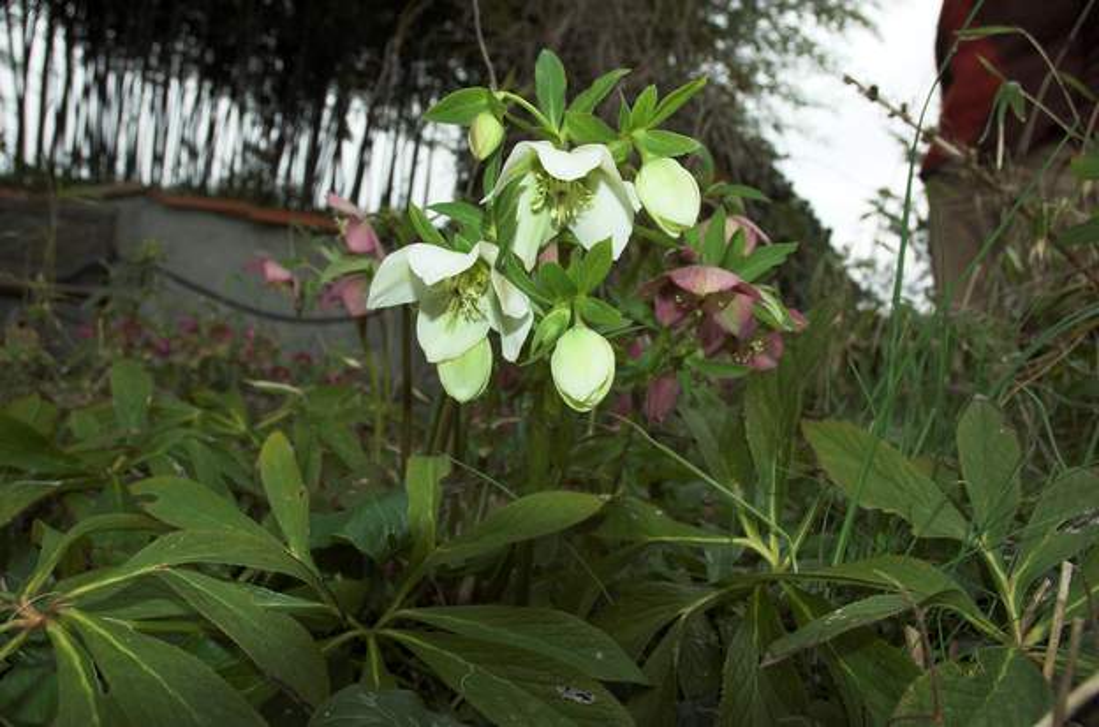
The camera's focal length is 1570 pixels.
Hey, how wide's the pink hellebore flower at (705, 301)? Round it. Tell me briefly. roughly 2 inches
The green stem at (405, 386) and the pink hellebore flower at (705, 301): which is further from the camera? Answer in a sentence. The more distant is the green stem.
Is the white hellebore flower at (453, 298) more than 1.6 inches wide, edge to edge? Yes or no? Yes.
I need the actual distance from the pink hellebore flower at (705, 301) to the white hellebore flower at (453, 298), not the on-screen one. Round it. Tell me briefly. Best guess: 5 inches.
